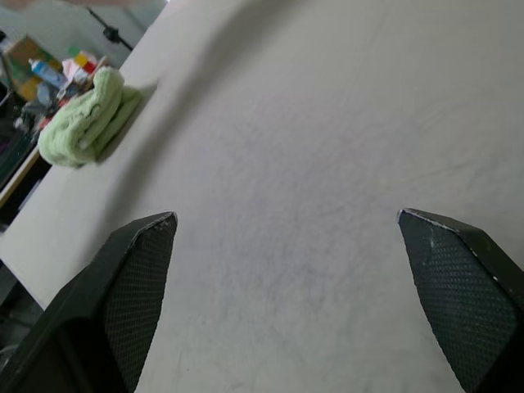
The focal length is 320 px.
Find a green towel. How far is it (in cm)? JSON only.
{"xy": [80, 130], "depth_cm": 45.1}
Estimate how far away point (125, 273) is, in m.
0.065
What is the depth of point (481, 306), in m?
0.064
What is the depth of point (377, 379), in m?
0.117
